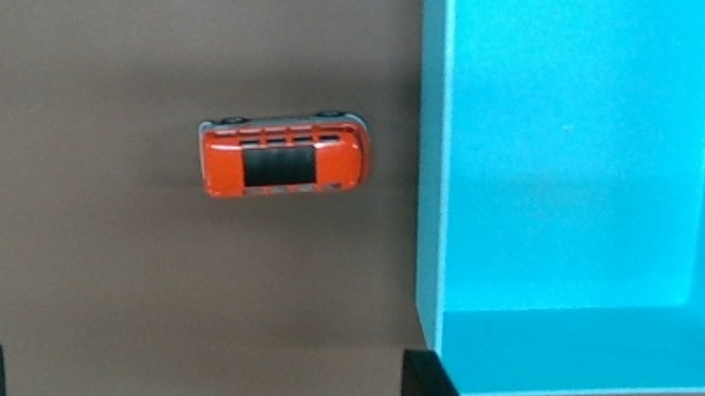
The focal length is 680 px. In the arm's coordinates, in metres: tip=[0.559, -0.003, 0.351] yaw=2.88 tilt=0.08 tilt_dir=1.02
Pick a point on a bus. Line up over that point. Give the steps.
Bus: pixel (285, 156)
Spot straight below the gripper: (245, 110)
Error right in the picture ≈ 0.028 m
Error up in the picture ≈ -0.022 m
Picture right, in the arm's axes = (cos(yaw), sin(yaw)) = (cos(2.88), sin(2.88)) = (-0.966, 0.259)
Picture up, in the arm's axes = (-sin(yaw), cos(yaw)) = (-0.259, -0.966)
Move = error right · picture right + error up · picture up = 0.028 · (-0.966, 0.259) + (-0.022) · (-0.259, -0.966) = (-0.021, 0.029) m
Target = tip + move = (0.559, -0.003) + (-0.021, 0.029) = (0.538, 0.026) m
Distance to move = √((-0.021)² + 0.029²) = 0.036 m
Lined up already (within 0.02 m)? 0.036 ≥ 0.02, so no
